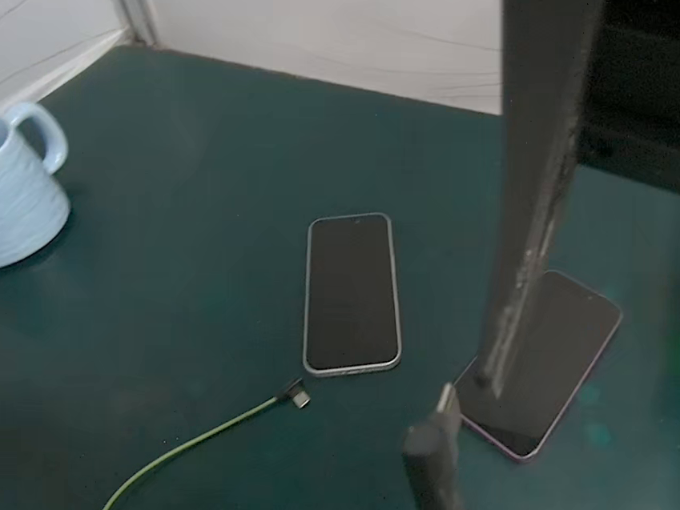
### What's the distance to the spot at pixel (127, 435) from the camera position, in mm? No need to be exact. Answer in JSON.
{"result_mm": 394}

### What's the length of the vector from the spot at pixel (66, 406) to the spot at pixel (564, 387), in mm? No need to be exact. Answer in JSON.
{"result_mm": 346}

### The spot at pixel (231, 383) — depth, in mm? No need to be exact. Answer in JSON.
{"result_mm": 408}

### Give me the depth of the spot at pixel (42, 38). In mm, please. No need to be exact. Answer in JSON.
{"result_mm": 691}

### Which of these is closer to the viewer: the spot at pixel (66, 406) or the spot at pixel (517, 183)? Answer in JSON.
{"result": "spot at pixel (517, 183)"}

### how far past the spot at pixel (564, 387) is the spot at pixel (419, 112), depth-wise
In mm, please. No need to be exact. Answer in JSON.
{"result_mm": 246}

